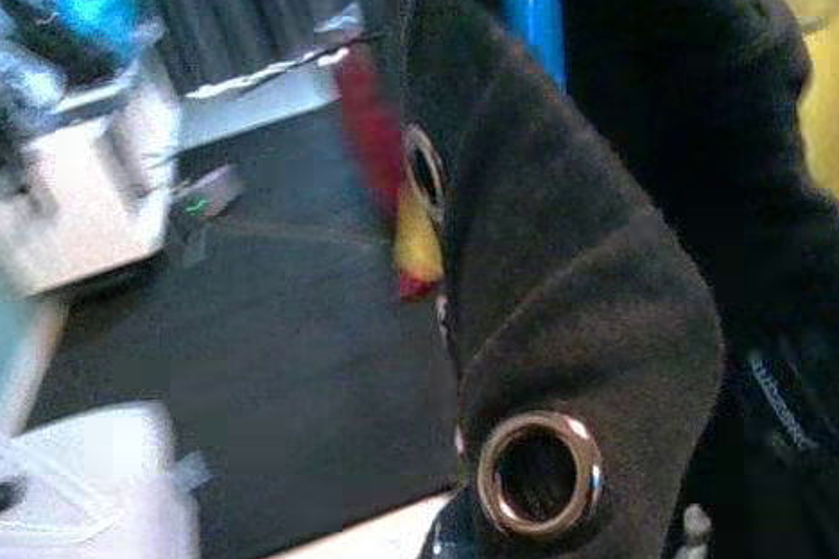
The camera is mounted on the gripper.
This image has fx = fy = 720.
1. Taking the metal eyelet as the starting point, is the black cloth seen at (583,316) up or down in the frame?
up
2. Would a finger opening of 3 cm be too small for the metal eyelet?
no
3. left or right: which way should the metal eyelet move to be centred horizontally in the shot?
left
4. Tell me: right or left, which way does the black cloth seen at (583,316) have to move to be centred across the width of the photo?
left
